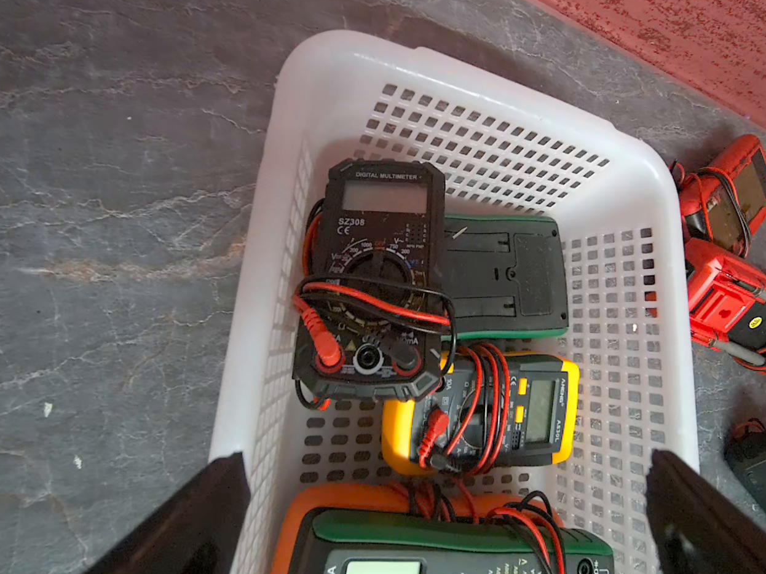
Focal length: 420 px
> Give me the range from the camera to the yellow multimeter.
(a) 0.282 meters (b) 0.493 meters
a
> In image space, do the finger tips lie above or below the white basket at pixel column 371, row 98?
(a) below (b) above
a
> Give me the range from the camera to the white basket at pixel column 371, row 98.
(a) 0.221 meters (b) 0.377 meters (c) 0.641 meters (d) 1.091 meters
a
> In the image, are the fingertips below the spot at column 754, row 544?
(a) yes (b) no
b
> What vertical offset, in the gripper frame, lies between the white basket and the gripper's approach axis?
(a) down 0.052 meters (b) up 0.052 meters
b
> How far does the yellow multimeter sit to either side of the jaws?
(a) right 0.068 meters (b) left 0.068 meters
a
